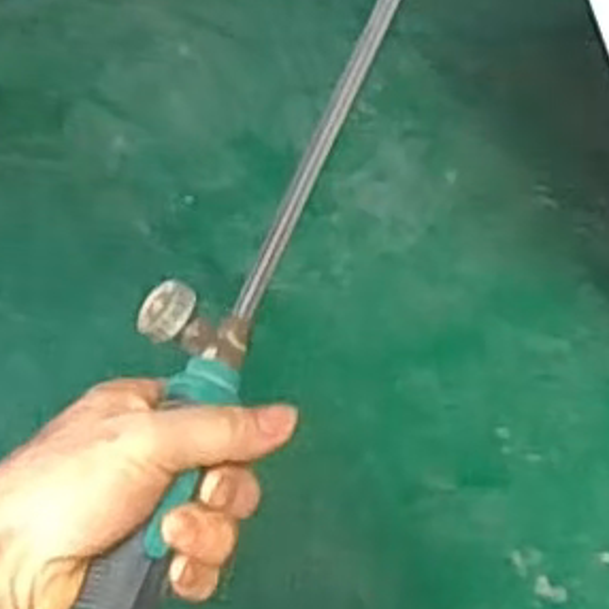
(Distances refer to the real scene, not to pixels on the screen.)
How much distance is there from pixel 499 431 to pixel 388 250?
12.03 inches

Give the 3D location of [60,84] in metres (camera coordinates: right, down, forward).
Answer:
(-0.371, -0.335, 1.846)

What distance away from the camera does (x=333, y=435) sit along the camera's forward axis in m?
1.42

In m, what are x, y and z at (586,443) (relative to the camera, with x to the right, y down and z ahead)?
(0.325, 0.160, 1.430)

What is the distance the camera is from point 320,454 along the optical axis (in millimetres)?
1413

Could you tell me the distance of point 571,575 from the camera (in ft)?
4.30

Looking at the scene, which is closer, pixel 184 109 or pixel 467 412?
pixel 467 412

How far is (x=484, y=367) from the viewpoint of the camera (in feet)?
4.92

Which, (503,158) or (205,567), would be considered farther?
(503,158)

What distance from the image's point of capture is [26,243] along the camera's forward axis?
5.383 ft

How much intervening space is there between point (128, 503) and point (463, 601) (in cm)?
92.1

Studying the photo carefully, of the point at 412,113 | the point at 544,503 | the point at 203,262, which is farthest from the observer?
the point at 412,113

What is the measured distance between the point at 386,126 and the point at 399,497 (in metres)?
0.61

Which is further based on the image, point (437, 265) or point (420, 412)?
point (437, 265)

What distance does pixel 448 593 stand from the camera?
1298 millimetres

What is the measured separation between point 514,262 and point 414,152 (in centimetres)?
23.8

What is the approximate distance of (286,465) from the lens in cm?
139.8

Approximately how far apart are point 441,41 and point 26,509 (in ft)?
5.24

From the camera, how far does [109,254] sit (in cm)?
163.3

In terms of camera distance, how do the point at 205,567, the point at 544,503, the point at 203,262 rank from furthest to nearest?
the point at 203,262
the point at 544,503
the point at 205,567

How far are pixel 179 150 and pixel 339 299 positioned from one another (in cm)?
35.8

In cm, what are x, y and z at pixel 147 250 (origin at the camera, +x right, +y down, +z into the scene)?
(-20.7, -7.2, 162.4)

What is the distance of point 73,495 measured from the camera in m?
0.42
